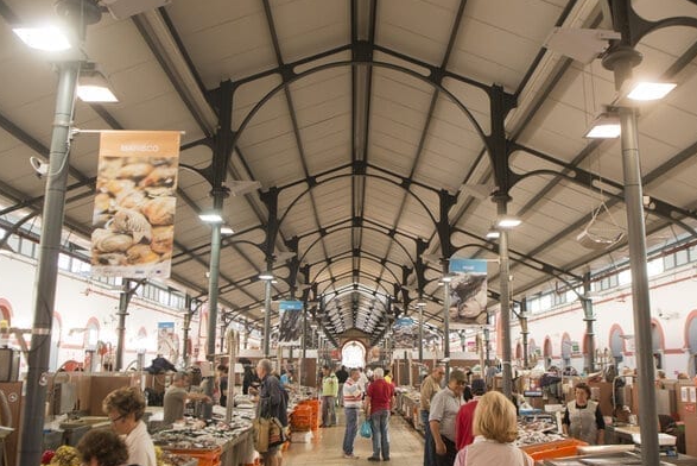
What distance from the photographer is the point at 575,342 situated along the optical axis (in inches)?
941

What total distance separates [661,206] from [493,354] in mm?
16425

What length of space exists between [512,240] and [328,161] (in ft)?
20.2

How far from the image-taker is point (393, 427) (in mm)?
17651

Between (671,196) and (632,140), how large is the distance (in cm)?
783

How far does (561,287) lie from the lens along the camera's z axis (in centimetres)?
2507

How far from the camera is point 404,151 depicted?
50.4 feet

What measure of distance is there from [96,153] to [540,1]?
7818 mm

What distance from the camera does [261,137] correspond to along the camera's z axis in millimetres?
13501

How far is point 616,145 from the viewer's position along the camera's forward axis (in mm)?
10824

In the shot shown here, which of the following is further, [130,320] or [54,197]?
[130,320]

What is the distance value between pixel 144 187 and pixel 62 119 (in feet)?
2.99

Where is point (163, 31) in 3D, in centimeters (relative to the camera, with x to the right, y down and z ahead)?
(-249, -271, 846)

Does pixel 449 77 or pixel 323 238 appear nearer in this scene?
pixel 449 77

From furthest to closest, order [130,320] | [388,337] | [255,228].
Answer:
[388,337], [130,320], [255,228]

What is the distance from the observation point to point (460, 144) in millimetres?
13463

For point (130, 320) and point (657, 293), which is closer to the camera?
point (657, 293)

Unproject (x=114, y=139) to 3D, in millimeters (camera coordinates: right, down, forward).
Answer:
(-2054, -818, 5517)

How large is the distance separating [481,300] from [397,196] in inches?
254

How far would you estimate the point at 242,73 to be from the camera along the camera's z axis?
35.6ft

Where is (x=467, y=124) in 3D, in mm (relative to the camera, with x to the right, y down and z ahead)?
(2375, -2171, 12497)

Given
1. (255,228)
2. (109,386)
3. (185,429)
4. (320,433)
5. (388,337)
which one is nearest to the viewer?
(185,429)

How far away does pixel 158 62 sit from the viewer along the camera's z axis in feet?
29.7
